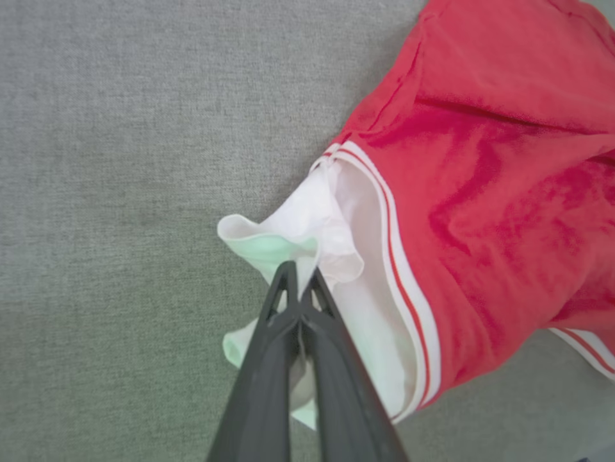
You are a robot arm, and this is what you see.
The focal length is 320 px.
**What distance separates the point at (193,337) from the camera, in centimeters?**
14.0 cm or so.

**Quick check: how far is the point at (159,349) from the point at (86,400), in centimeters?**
approx 3.5 cm

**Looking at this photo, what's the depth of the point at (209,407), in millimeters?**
The camera is 140 mm from the point at (209,407).

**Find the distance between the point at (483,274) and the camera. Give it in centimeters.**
It's 15.2 cm away.

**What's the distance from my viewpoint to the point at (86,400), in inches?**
Around 5.0 in.

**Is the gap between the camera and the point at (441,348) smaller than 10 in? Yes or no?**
Yes.

